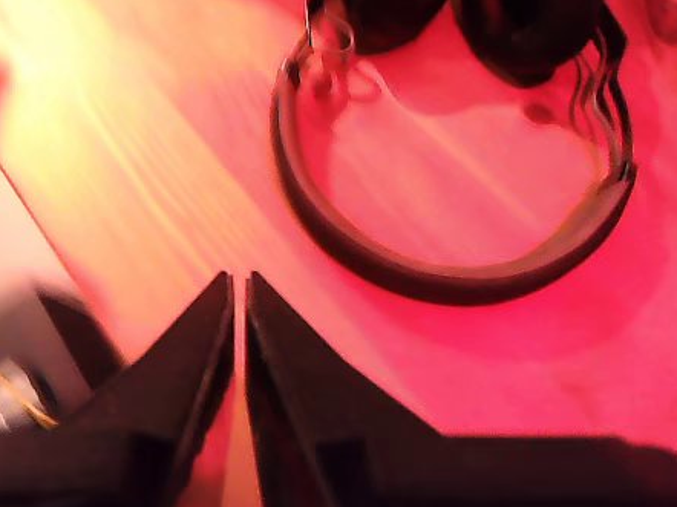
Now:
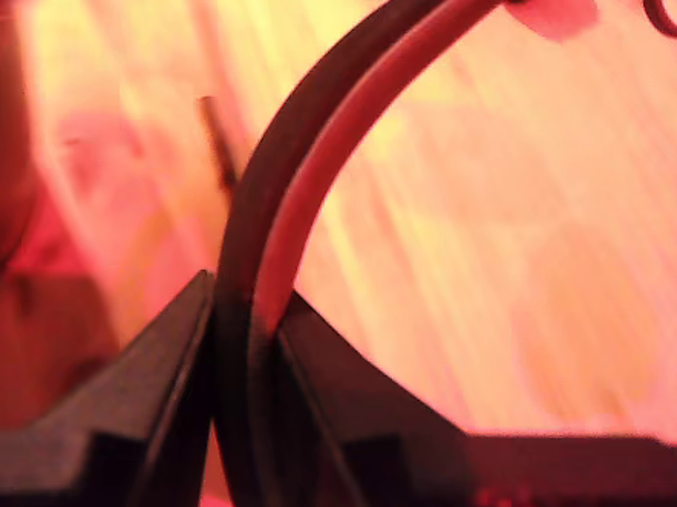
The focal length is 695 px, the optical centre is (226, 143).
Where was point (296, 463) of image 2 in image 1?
on the gripper
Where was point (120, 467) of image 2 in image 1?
on the gripper
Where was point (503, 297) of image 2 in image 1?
out of view
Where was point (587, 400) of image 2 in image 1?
out of view
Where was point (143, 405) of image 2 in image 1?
on the gripper
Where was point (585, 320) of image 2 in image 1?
out of view
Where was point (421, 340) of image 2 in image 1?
out of view
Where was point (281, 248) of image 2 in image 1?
moved
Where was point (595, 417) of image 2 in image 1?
out of view
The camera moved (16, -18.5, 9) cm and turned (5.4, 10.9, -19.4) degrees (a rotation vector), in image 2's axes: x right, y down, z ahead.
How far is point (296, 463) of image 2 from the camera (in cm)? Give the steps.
Match in image 1: it moves with the camera, so can't triangulate
Depth ≈ 9.4 cm
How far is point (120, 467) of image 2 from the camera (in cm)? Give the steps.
Match in image 1: it moves with the camera, so can't triangulate
Depth ≈ 6.3 cm
